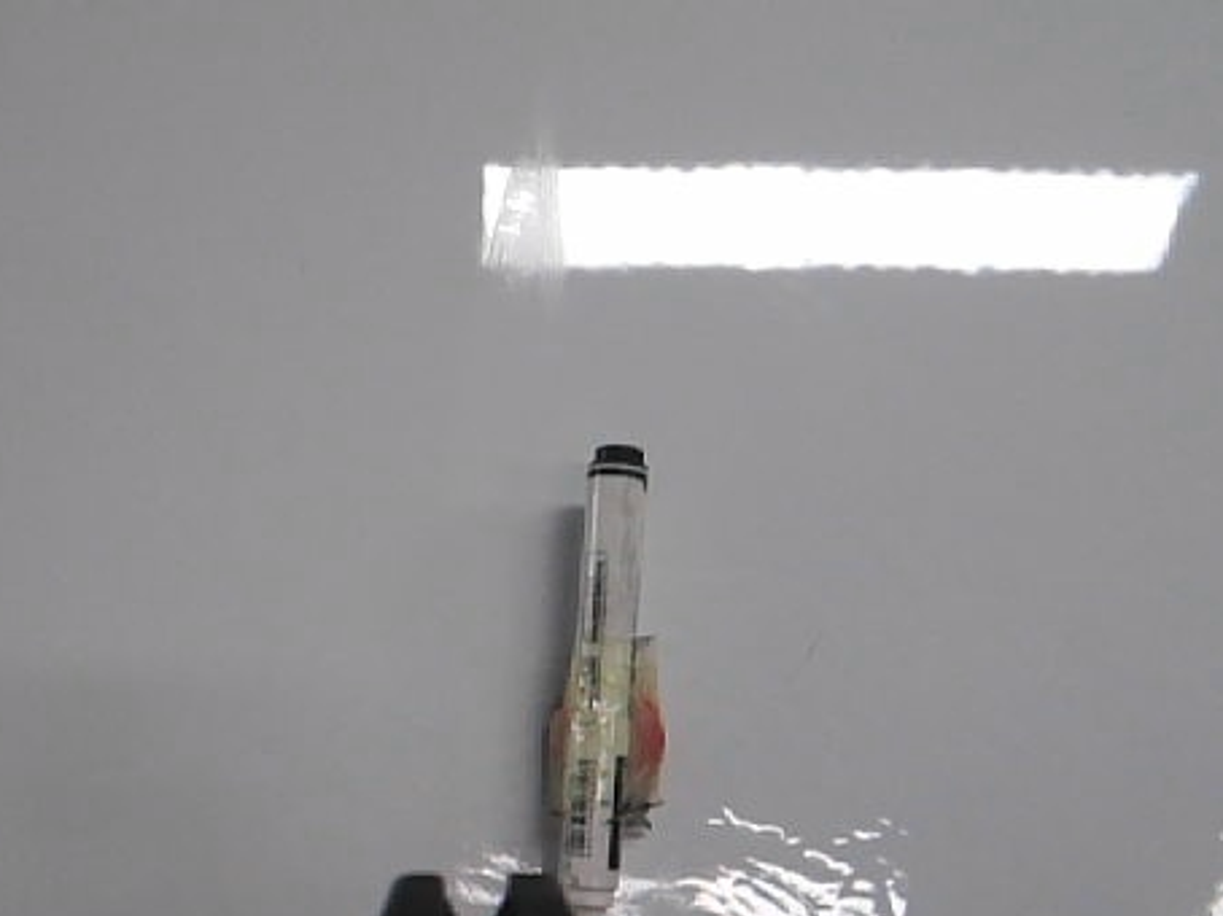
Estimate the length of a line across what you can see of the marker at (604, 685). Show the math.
Actual size ≈ 11.5 cm
Opposite edges: (604, 445), (604, 914)
Size in the image = 914 − 445 = 469 px
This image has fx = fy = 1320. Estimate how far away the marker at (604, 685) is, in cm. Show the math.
Depth = focal length × actual size ÷ size in the image = 1320 × 11.5 ÷ 469 = 32.4 cm
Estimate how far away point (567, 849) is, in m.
0.324
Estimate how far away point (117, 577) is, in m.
0.348
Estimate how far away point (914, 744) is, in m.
0.354
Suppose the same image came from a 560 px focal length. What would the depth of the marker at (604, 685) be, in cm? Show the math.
Depth = focal length × actual size ÷ size in the image = 560 × 11.5 ÷ 469 = 13.7 cm
